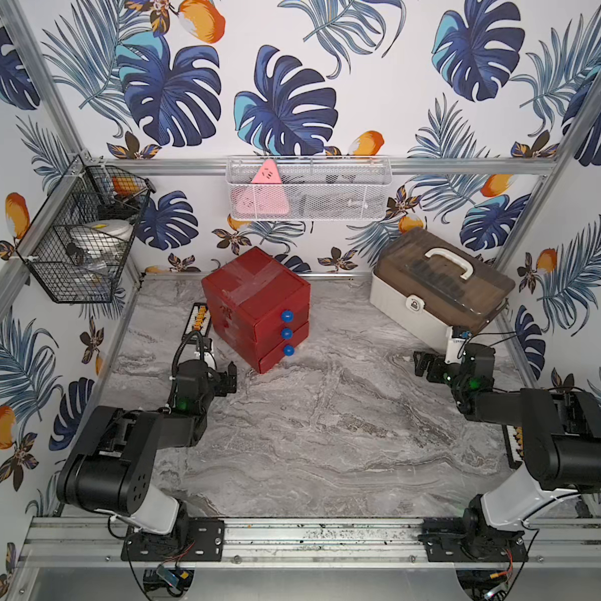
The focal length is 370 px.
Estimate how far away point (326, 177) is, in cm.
103.3
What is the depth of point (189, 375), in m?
0.725
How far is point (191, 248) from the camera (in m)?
1.196
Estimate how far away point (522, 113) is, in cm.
86.6
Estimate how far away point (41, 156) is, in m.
0.817
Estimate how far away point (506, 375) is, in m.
1.010
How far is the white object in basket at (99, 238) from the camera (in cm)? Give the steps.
Edge pixels: (67, 238), (131, 238)
Actual size ≈ 13.2 cm
Apparent size = 131 - 67 = 64 px
Depth = focal length * actual size / apparent size = 370 * 13.2 / 64 = 76.3 cm
